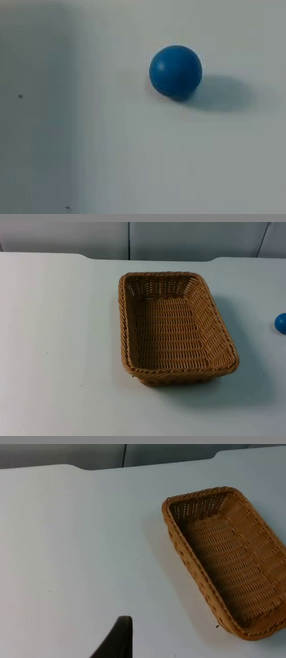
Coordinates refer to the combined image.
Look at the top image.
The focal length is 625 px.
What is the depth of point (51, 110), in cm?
51.9
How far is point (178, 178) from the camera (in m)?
0.48
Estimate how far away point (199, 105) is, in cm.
52.7
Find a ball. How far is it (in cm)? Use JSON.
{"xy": [175, 71], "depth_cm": 50.1}
